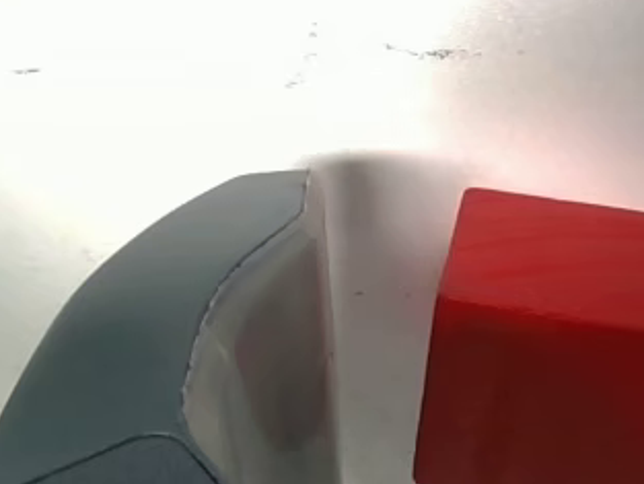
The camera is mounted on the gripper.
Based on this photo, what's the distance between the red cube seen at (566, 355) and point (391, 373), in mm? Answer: They're about 67 mm apart.
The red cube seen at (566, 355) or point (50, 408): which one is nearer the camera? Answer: Point (50, 408), I think.
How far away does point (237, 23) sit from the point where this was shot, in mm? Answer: 152 mm from the camera.
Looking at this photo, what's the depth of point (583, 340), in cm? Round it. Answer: Close to 12 cm.
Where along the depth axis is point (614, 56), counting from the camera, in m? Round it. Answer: I'd estimate 0.14 m.
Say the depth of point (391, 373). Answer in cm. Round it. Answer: Roughly 18 cm.
